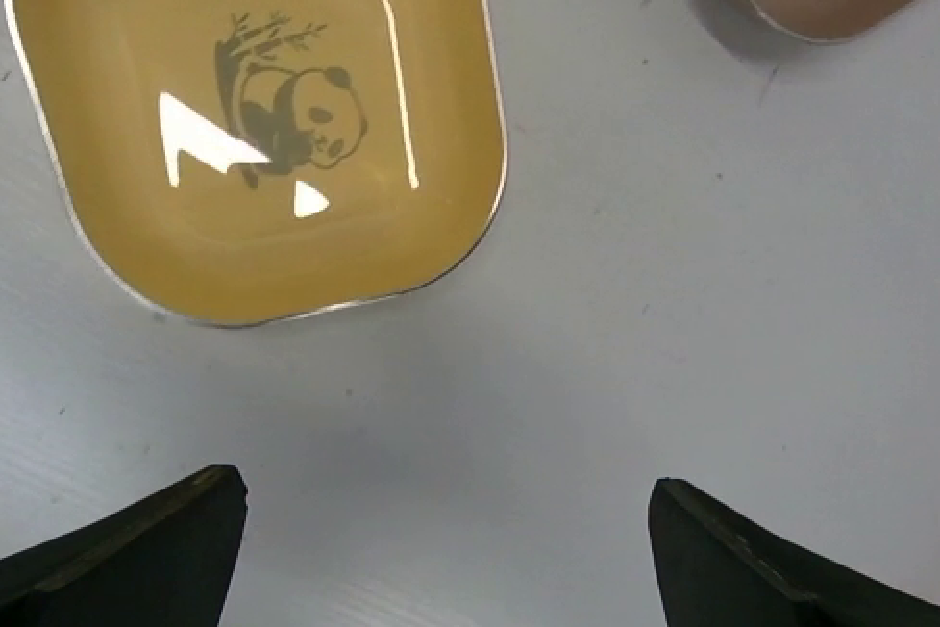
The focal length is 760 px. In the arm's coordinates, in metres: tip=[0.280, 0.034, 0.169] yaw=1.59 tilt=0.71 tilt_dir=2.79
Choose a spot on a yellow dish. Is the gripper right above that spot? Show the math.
Yellow dish: pixel (270, 108)
Going straight down, the gripper lands at: (340, 359)
Offset right in the image ~ -0.022 m
Offset up in the image ~ 0.091 m
Image right, in the arm's axes = (cos(yaw), sin(yaw)) = (cos(1.59), sin(1.59)) = (-0.019, 1.000)
Image up, in the arm's axes = (-sin(yaw), cos(yaw)) = (-1.000, -0.019)
Move = offset right * image right + offset up * image up = -0.022 * (-0.019, 1.000) + 0.091 * (-1.000, -0.019) = (-0.091, -0.024) m
New position = tip + move = (0.280, 0.034) + (-0.091, -0.024) = (0.189, 0.010) m
Length of the move = sqrt((-0.091)**2 + (-0.024)**2) = 0.094 m
Lined up (within 0.02 m)? 0.094 >= 0.02, so no
